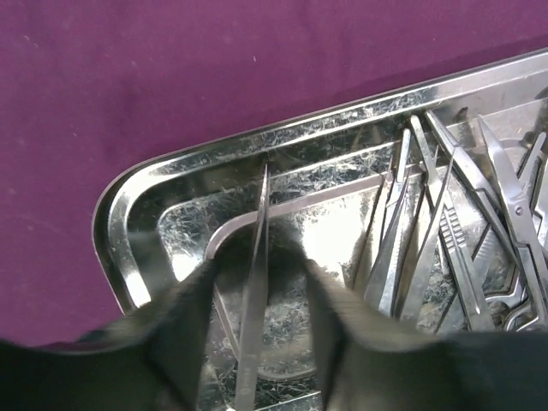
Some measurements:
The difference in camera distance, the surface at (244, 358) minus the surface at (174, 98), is 32 mm.
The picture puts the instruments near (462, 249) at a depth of 163 mm.
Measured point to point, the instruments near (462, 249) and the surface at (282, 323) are 96 mm apart.
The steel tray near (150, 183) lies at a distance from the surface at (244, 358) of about 97 mm.
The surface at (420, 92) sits 141 mm from the camera.
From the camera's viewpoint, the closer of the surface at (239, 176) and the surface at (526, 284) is the surface at (239, 176).
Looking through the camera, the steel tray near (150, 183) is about 140 mm away.
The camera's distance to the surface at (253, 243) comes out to 153 mm.
